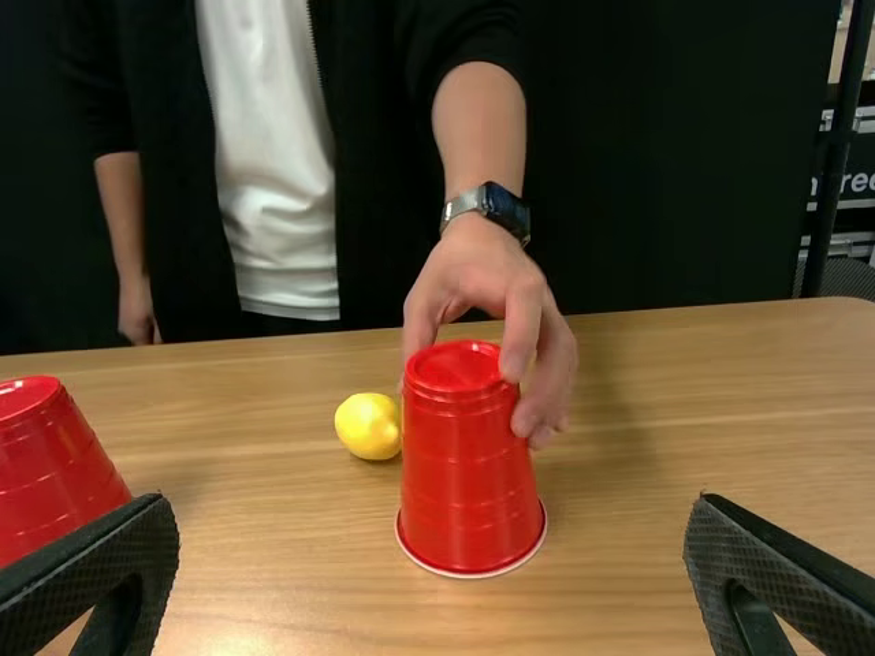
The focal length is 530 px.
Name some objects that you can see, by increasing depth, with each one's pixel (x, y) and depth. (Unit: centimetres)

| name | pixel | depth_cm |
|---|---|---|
| wrist watch | [491, 200] | 36.1 |
| yellow lemon | [367, 422] | 39.1 |

